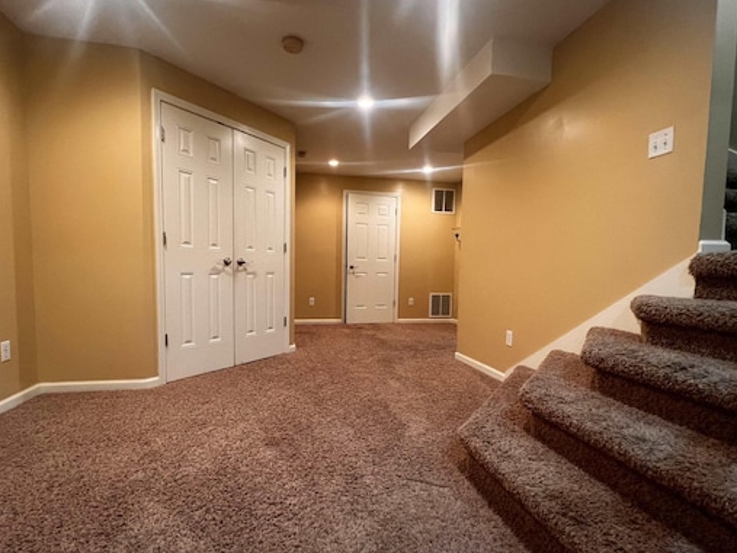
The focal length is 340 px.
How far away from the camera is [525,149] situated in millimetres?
2421

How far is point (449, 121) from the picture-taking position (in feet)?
9.15

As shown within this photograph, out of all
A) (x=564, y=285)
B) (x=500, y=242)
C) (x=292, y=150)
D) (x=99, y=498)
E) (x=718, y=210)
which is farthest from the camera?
(x=292, y=150)

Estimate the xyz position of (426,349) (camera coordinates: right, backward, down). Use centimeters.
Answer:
(60, -358, 78)

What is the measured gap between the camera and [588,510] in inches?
37.7

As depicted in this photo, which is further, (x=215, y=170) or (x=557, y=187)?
(x=215, y=170)

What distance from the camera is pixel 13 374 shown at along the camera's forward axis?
6.29 feet

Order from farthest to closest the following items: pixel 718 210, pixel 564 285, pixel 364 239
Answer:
1. pixel 364 239
2. pixel 564 285
3. pixel 718 210

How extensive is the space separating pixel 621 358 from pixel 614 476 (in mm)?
410

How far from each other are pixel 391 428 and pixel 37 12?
9.91ft

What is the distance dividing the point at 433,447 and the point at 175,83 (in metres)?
2.84

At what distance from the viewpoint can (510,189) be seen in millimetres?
2551

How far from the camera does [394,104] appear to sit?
2988 millimetres

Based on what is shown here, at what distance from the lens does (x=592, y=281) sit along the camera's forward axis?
1923 millimetres

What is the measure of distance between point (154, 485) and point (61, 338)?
151 centimetres

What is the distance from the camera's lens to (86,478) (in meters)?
1.28

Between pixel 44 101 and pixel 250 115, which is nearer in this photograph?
pixel 44 101

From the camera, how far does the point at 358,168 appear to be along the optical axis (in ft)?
16.0

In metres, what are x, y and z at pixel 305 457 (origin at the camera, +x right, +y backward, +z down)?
(-0.28, -1.49, 0.82)

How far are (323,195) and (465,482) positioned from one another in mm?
4402

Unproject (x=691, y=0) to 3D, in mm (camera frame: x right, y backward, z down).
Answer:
(1332, -1530, -1135)

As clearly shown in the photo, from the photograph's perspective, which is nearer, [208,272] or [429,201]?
[208,272]

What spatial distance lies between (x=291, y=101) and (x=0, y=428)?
9.43 feet
